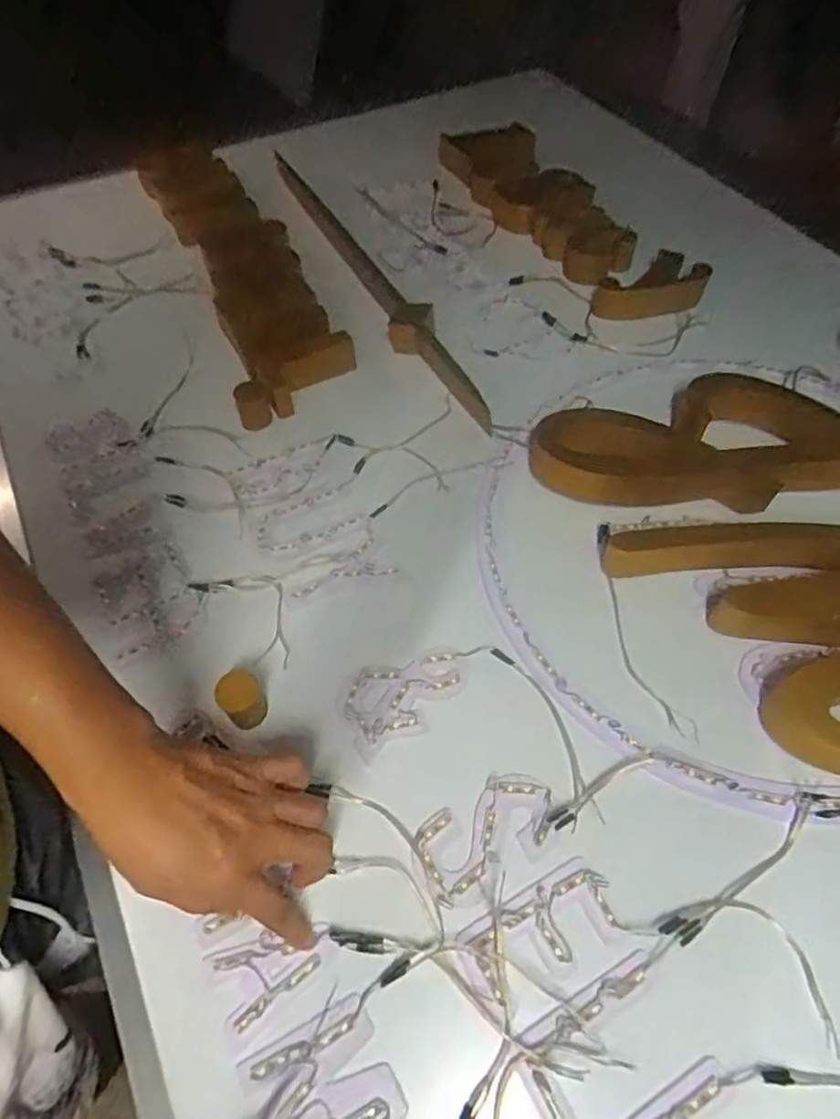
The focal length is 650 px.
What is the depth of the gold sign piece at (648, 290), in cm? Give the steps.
Edge pixels: (591, 297), (712, 272)
Real size ≈ 15.1 cm
Size in the image = √((712 − 591)² + (297 − 272)²) = 124 px
Distance = focal length × real size ÷ size in the image = 650 × 15.1 ÷ 124 = 79.2 cm
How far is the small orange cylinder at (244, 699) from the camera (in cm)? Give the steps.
Edge pixels: (243, 667), (243, 730)
Real size ≈ 4.9 cm
Size in the image = 730 − 667 = 63 px
Distance = focal length × real size ÷ size in the image = 650 × 4.9 ÷ 63 = 50.6 cm
